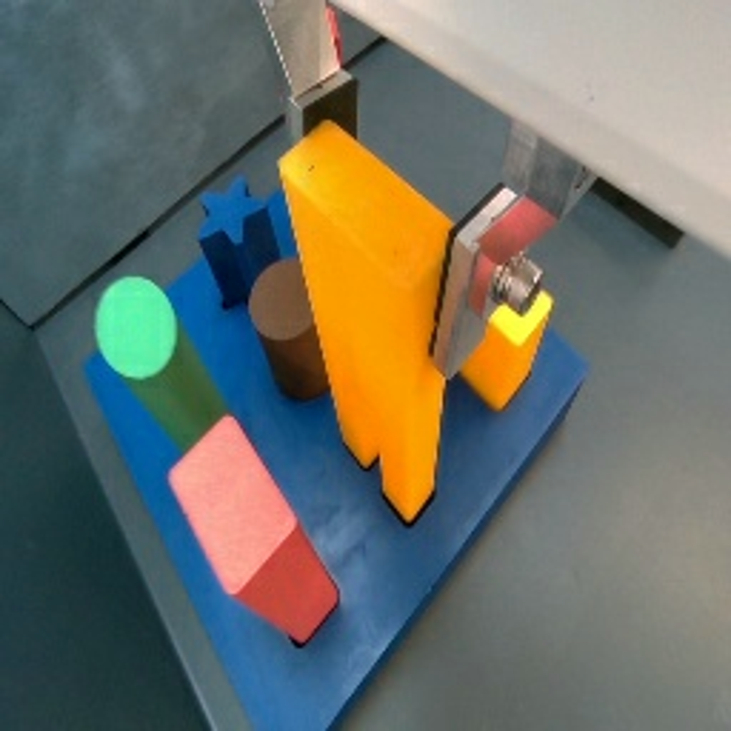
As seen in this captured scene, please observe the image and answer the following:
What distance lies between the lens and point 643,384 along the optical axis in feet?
1.00

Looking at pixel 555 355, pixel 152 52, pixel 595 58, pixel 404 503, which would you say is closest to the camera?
pixel 595 58

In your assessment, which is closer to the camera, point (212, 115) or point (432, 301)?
point (432, 301)

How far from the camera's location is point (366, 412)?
0.19 m

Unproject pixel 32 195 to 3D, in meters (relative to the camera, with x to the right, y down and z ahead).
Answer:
(-0.269, -0.108, 0.367)

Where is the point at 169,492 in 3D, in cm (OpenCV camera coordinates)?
(-10.8, 5.4, 25.8)

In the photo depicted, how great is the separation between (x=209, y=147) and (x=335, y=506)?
1.000 feet

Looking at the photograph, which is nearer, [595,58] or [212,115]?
[595,58]

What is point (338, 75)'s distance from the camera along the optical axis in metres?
0.14

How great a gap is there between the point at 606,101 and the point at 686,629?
0.27m

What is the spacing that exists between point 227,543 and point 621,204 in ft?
1.20

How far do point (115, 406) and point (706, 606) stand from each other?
362 millimetres

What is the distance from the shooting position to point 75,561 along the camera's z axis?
0.26 metres

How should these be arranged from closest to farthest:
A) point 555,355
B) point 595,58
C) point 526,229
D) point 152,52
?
1. point 595,58
2. point 526,229
3. point 555,355
4. point 152,52

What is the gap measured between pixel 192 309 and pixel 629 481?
0.979ft

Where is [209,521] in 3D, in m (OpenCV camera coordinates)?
(-0.047, 0.037, 0.144)

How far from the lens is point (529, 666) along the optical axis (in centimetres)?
24.7

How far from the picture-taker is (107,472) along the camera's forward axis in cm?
32.2

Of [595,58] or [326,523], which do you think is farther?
[326,523]

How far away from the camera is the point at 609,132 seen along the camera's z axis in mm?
63

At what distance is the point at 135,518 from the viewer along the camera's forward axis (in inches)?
12.04

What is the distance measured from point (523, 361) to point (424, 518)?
3.20 inches

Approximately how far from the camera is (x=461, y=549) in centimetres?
23.5
